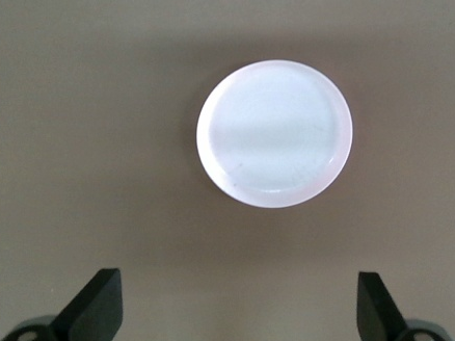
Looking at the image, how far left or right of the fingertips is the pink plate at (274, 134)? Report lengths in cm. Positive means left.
-2.0
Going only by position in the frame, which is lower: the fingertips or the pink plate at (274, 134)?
the fingertips
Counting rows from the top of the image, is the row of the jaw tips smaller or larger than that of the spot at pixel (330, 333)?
smaller
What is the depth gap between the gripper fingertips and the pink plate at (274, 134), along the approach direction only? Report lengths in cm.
33.1
